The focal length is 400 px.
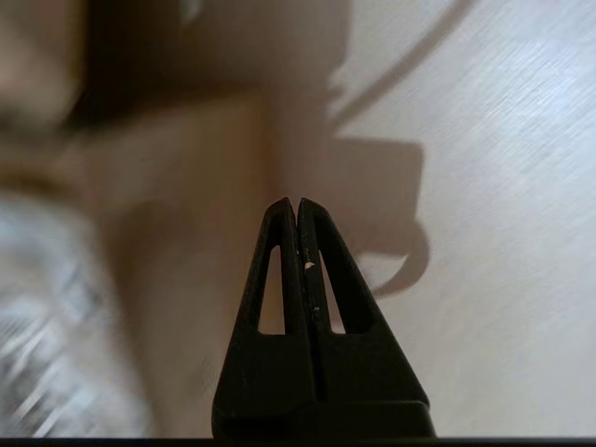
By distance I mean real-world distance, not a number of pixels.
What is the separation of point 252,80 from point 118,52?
0.213 ft

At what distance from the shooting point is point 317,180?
0.189m

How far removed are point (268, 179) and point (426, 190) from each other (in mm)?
71

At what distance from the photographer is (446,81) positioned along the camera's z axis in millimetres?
161

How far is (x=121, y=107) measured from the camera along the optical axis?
0.188 m

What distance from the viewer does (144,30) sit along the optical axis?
0.175m

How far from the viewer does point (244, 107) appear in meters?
0.183

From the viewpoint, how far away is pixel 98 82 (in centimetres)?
18.5

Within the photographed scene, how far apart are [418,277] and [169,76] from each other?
5.95 inches

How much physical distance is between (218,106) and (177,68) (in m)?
0.025

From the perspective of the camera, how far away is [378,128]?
0.572ft

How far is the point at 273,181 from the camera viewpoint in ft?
0.621

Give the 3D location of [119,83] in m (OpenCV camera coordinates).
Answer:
(-0.085, -0.067, 0.184)

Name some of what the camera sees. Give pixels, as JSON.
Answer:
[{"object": "wall", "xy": [186, 217]}]

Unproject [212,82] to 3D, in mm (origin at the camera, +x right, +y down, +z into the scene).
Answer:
(-39, -65, 180)
